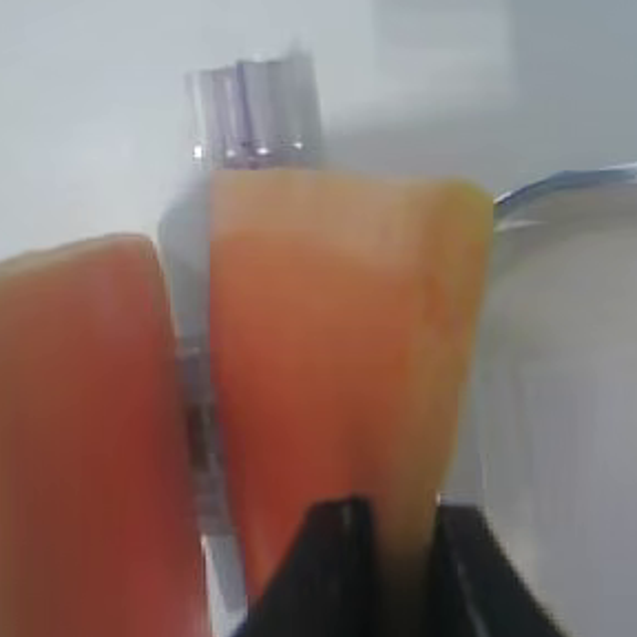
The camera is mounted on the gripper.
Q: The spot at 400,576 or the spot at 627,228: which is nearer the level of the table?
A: spot at 627,228
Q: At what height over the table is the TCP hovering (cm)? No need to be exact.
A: 8
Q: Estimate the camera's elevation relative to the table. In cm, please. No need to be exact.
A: 20
